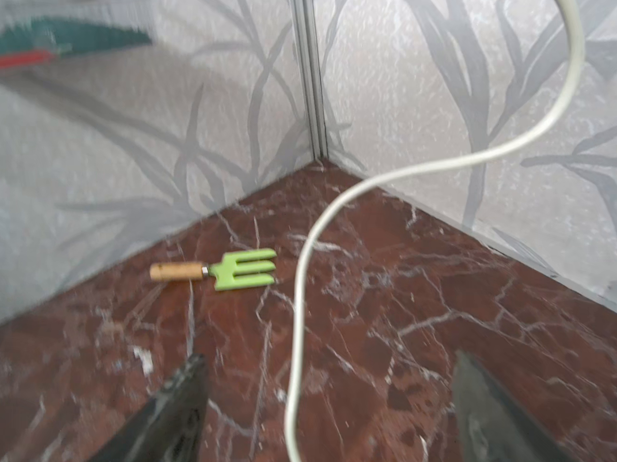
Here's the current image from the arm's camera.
The approach-axis offset between the TCP and the green garden fork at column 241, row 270 is 33 centimetres.
Relative to the end effector, the green garden fork falls on the left.
